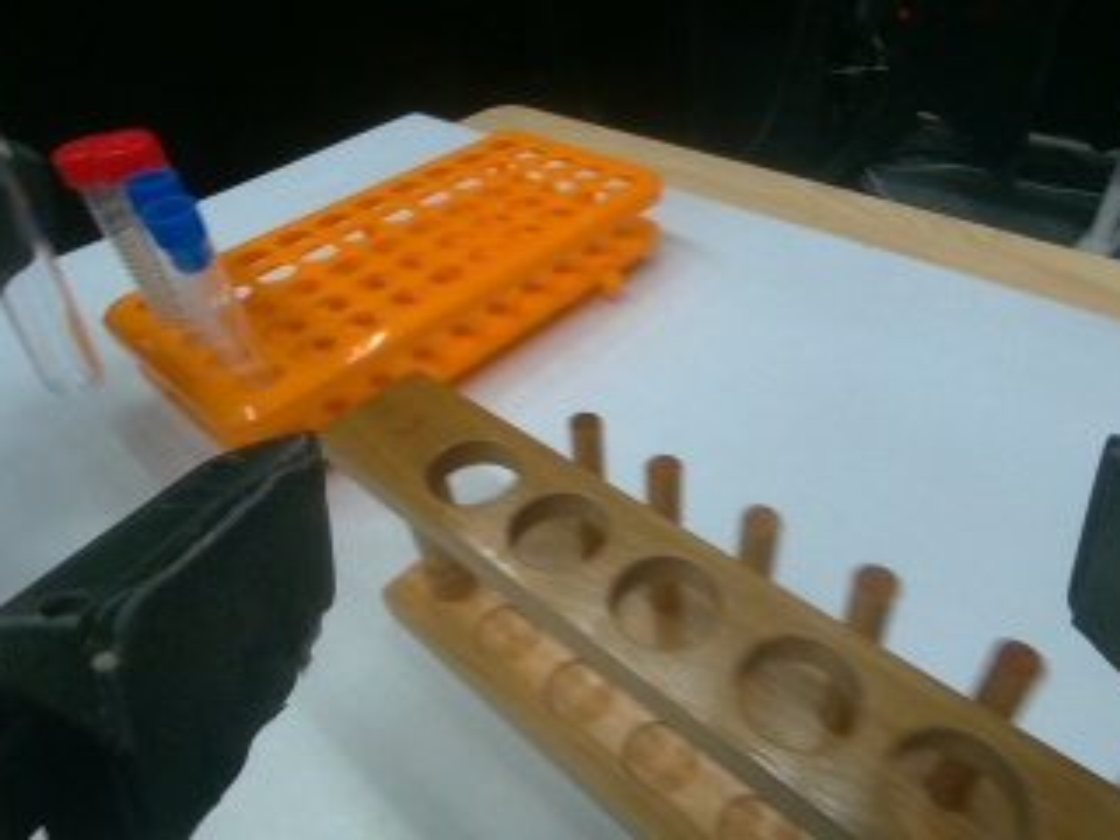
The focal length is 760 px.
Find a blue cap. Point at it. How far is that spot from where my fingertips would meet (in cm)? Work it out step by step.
Where the fingertips would meet: at (682, 463), depth ≈ 11.2 cm
Blue cap: at (173, 218), depth ≈ 22.7 cm
Ahead = object depth − fingertip depth = 22.7 − 11.2 = 11.5 cm
Right of the fingertips ≈ -14.4 cm
Down from the fingertips ≈ -6.7 cm
Straight-line distance = √(ahead² + right² + down²) = √(11.5² + (-14.4)² + (-6.7)²) = 19.6 cm
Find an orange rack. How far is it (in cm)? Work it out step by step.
Pixel: (393, 288)
Edge pixels: (161, 390), (657, 177)
Apparent span = √((657 − 161)² + (390 − 177)²) = 540 px
Actual span ≈ 24.5 cm
Depth = focal length × actual span / apparent span = 760 × 24.5 / 540 = 34.5 cm
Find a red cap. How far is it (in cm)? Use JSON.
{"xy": [99, 159], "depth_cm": 24.9}
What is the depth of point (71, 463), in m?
0.32
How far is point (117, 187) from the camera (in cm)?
25.6
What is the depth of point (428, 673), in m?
0.24
